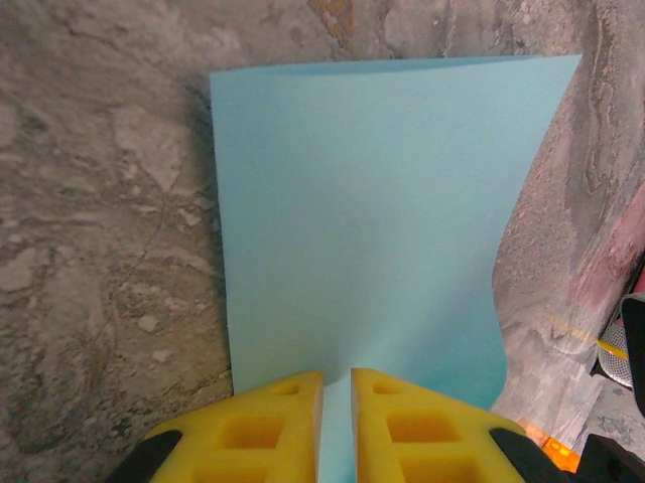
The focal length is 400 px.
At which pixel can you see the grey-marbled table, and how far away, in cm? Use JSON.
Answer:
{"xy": [101, 252], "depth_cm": 5.1}

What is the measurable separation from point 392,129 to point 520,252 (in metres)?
0.097

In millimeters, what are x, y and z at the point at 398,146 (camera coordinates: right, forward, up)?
(14, 79, 19)

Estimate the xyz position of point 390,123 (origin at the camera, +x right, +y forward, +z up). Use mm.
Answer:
(12, 75, 23)

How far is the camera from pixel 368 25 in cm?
6.5

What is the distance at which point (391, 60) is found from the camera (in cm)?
7.1

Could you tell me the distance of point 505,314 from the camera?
0.162 metres

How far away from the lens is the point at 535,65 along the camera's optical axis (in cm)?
10.1

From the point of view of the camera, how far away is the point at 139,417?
0.064 metres

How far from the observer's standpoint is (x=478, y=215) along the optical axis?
113 millimetres

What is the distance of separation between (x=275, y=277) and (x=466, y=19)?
6.5cm

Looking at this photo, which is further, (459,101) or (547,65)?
(547,65)

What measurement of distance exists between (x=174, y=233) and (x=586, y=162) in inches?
6.56

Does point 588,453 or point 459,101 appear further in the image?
point 588,453

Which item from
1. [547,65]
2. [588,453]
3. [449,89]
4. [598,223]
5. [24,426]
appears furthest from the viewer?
[598,223]

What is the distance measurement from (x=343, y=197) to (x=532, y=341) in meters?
0.179

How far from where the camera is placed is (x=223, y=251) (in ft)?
0.205

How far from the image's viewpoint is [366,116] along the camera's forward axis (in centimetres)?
7.0
